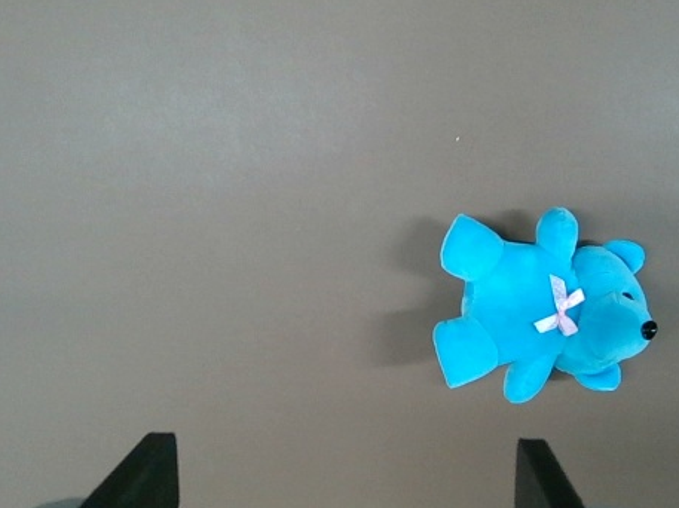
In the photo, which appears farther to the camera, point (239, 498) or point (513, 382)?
point (239, 498)

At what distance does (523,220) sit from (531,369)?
0.447 ft

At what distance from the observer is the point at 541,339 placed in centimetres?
49.3

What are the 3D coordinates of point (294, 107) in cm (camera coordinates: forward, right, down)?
(52.9, -4.0, -13.3)

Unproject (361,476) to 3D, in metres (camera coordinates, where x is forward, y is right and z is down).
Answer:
(0.585, 0.023, 0.226)

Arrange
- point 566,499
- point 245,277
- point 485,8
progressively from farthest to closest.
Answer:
point 245,277
point 485,8
point 566,499

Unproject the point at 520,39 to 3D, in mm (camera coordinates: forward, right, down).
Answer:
(495, 160, -189)

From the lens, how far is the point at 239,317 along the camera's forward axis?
0.570m

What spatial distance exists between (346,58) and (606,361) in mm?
354

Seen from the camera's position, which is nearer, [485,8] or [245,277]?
[485,8]

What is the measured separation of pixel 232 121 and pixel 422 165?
0.179 meters

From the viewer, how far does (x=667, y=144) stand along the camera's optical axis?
494 millimetres

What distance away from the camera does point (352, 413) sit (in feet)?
1.885

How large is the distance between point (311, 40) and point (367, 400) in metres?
0.344

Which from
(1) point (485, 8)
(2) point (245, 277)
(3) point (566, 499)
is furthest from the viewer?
(2) point (245, 277)

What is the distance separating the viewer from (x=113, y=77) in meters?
0.543

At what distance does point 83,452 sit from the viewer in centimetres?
61.7

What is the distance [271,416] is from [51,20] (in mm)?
424

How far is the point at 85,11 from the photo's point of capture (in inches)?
21.06

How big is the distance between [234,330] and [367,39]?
302mm

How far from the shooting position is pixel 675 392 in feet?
1.739

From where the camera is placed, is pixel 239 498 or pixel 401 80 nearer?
pixel 401 80

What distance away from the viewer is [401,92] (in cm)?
51.5
